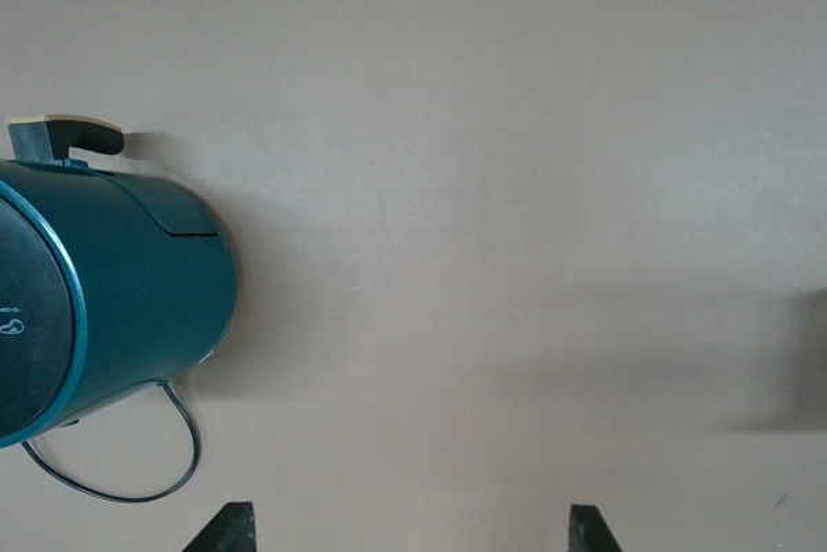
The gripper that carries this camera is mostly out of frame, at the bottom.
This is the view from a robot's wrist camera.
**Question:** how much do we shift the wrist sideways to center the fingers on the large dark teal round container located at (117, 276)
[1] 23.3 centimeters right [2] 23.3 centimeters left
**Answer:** [2]

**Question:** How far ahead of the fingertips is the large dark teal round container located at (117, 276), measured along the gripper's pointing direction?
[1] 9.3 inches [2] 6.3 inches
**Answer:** [1]

